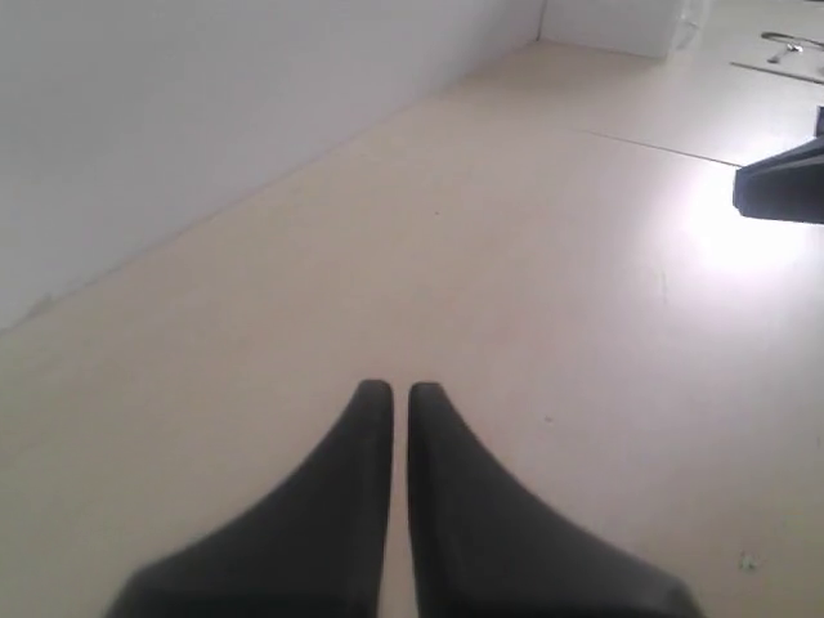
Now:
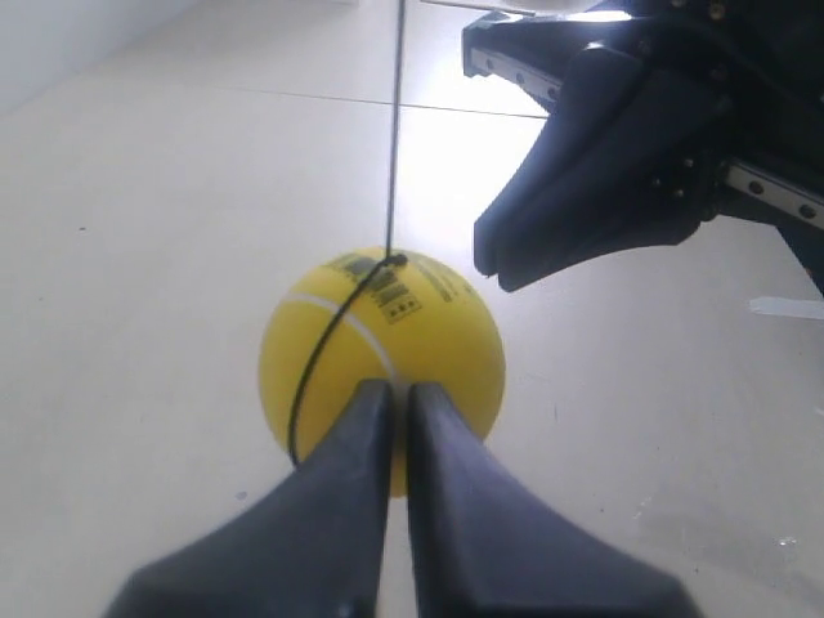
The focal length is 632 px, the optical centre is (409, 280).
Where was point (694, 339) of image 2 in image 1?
out of view
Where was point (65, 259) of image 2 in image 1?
[423, 232]
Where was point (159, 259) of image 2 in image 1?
[488, 245]
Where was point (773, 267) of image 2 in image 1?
out of view
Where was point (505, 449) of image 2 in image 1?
[767, 450]
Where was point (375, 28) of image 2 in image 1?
[677, 84]
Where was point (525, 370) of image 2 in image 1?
[795, 397]
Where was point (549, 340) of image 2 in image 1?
[821, 380]
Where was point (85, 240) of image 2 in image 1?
[436, 221]
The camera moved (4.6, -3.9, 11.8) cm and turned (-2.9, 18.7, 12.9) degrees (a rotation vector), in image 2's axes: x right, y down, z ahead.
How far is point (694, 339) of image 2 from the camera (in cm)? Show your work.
Same point in image 1: out of view, so can't triangulate
Estimated depth ≈ 38.7 cm
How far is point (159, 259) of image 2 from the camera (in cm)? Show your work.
Same point in image 1: (488, 245)
Lens distortion: small
With the camera's turn undone = (488, 245) rotated by (2.9, -18.7, -12.9) degrees = (267, 219)
Parallax in x = 267 - 159 = 108 px
Pixels from centre = 267 - 409 = -142 px
Depth = (focal length × move right - pixels from centre × move ahead) / parallax = (632 × 4.6 - (-142) × 11.8) / 108 = (2907.2 - (-1675.6)) / 108 = 4582.8 / 108 = 42.4 cm
